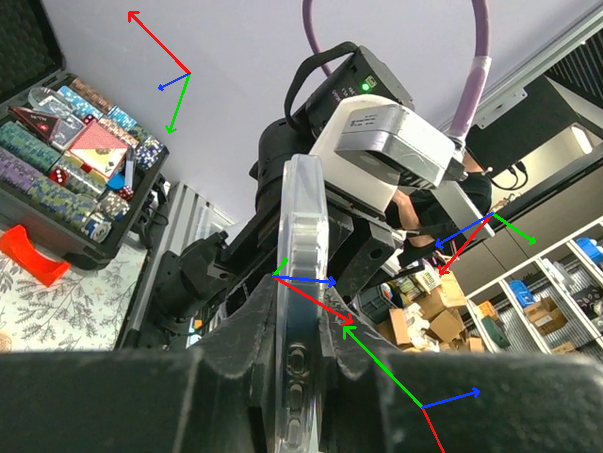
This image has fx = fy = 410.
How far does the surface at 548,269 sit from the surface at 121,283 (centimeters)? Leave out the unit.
418.0
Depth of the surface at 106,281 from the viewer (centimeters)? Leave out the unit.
55.5
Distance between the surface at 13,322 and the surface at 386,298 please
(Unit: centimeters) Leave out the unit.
288.1
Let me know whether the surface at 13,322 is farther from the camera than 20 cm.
Yes
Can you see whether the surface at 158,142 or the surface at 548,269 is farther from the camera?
surface at 548,269
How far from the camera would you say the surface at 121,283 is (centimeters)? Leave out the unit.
57.4
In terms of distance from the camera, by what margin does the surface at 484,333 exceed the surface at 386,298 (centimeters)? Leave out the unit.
77.8
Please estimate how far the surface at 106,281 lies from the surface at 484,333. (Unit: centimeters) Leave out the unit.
402.5
